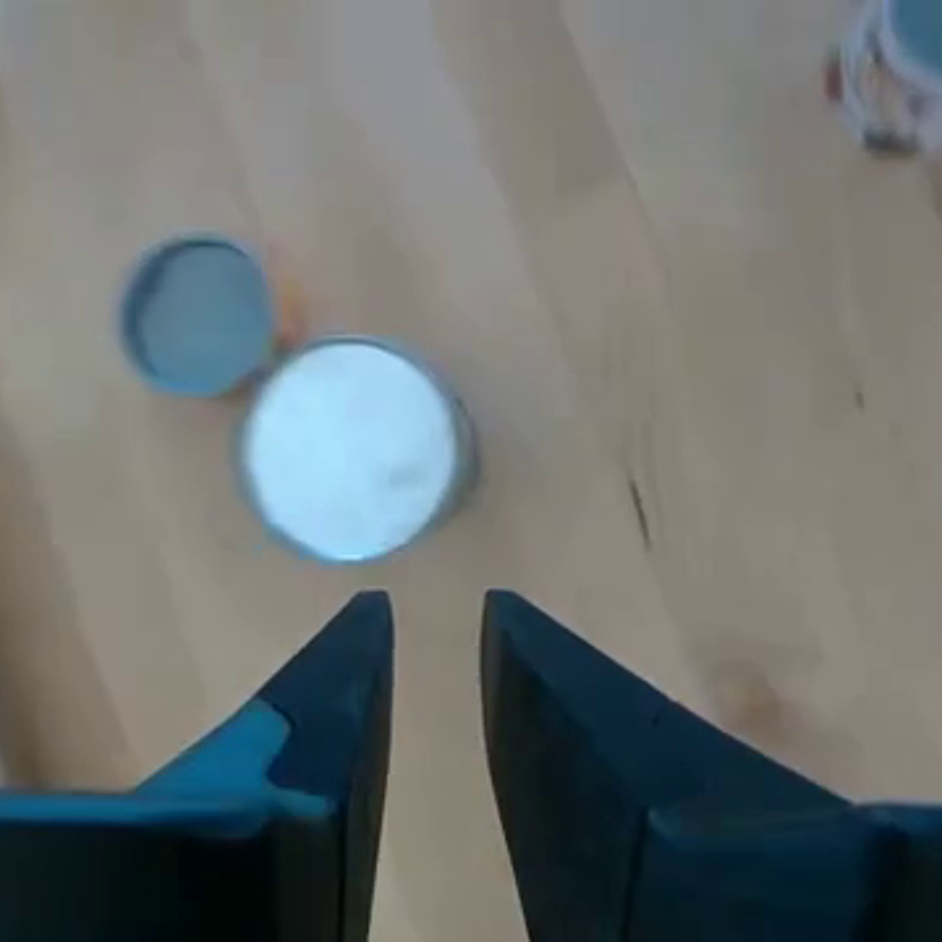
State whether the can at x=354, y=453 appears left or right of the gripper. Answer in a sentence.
To grasp the can at x=354, y=453, the jaws have to slide left.
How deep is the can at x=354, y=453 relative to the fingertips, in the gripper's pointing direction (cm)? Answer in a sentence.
To be level with the can at x=354, y=453, the gripper must still advance 14.2 cm.
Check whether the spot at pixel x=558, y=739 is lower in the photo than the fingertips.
Yes.
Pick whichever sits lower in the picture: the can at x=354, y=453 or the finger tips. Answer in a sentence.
In the picture, the finger tips appear lower than the can at x=354, y=453.
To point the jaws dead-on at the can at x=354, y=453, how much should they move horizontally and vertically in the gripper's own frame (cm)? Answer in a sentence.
Aligning the claw with the can at x=354, y=453 in the gripper's frame takes 1.0 cm to the left and 2.3 cm down.
